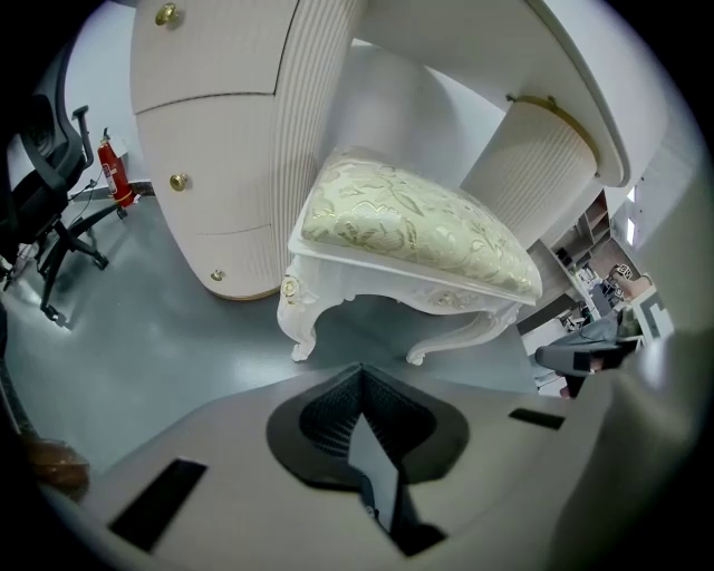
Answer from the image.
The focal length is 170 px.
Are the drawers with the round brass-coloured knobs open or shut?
The drawers are shut.
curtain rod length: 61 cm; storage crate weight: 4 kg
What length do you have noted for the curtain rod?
61 cm
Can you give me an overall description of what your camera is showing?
I see an office-like room with a smooth grey-green floor, where a white, ornate padded stool stands in front of a pale desk with drawers. A black office chair and a red fire extinguisher are on the left, and a cluttered work area with shelves is in the background on the right. The gripper I'm using is at the bottom of the view.
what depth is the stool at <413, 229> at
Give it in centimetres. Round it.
about 14 cm
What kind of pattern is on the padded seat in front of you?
The seat has a leafy, floral pattern in gold tones on a pale background.
